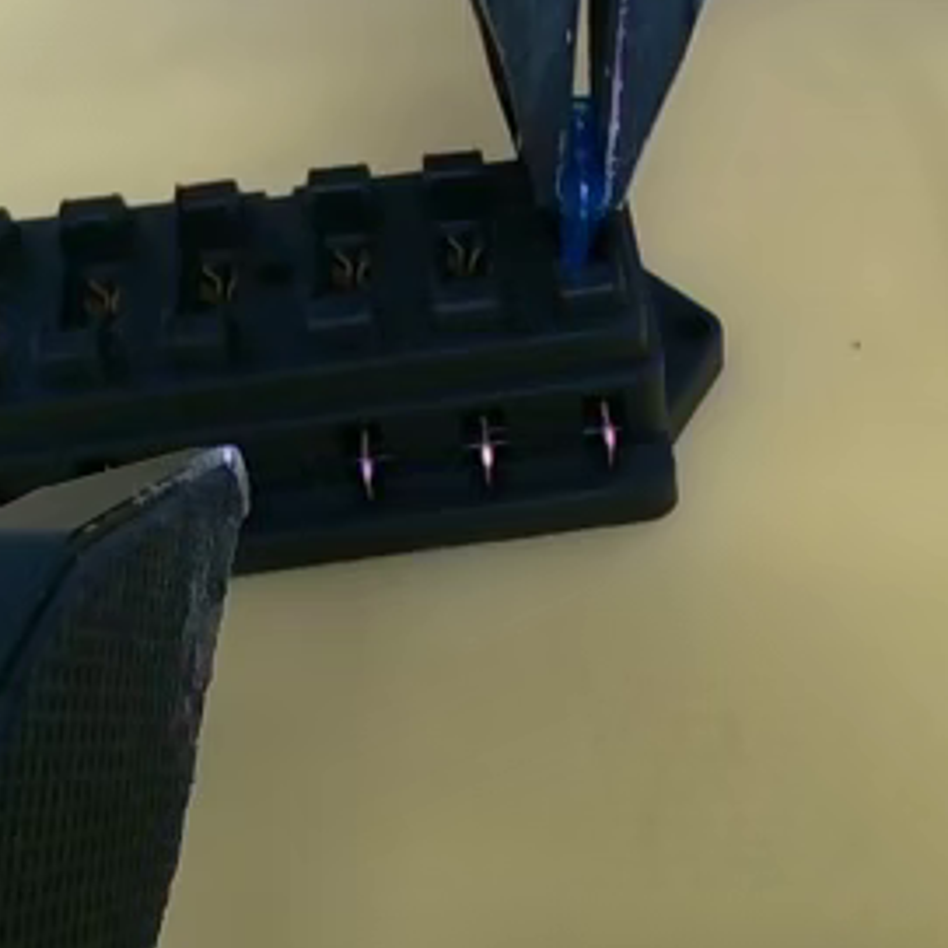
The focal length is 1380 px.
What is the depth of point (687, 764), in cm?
14.9
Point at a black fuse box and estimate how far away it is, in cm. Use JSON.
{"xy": [421, 386], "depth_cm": 15.7}
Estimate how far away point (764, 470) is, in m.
0.173
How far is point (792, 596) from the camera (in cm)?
16.1
